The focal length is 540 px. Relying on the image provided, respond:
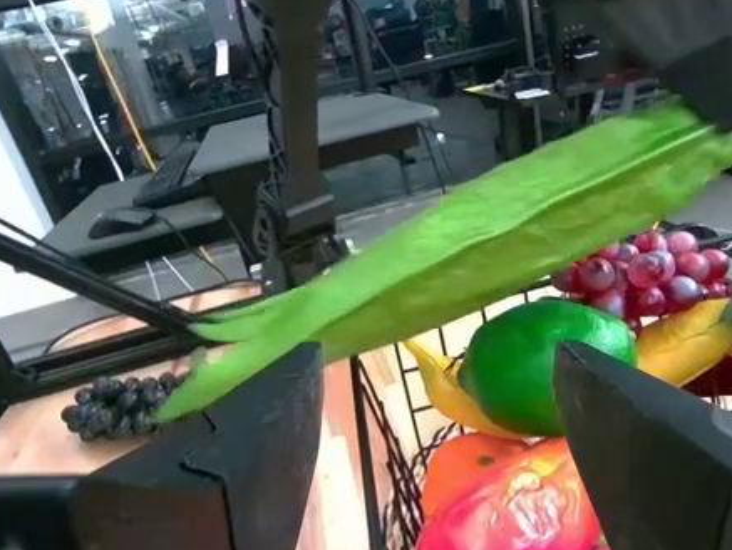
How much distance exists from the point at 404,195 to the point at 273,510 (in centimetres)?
353.6

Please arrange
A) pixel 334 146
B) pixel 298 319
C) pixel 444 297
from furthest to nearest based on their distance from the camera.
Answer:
pixel 334 146 > pixel 298 319 > pixel 444 297

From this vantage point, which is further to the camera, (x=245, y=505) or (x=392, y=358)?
(x=392, y=358)

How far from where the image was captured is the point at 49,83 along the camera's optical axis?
3193 mm

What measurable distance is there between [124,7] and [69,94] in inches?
23.72

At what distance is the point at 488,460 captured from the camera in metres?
0.277

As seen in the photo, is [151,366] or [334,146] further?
[334,146]

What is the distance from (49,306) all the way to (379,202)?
2051 millimetres

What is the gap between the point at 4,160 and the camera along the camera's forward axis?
3.115m

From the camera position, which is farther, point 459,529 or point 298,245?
point 298,245

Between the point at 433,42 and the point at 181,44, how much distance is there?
5.014ft

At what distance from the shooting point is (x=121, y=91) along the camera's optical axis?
10.606 ft

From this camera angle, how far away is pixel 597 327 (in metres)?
0.240

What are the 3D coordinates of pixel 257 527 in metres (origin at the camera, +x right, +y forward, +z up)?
(-0.014, 0.069, -0.032)

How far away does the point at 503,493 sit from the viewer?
0.211 m

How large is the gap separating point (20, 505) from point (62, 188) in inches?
152.13

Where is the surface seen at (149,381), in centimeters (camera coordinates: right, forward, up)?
(-20.0, 51.6, -9.9)

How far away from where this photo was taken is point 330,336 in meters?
0.246

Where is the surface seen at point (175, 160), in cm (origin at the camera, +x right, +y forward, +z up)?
(-45.4, 131.3, 27.4)

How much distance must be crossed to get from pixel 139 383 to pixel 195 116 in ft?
10.159

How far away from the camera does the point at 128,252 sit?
0.922 m

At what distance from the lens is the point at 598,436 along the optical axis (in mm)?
86

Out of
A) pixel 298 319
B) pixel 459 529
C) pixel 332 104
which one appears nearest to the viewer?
pixel 459 529
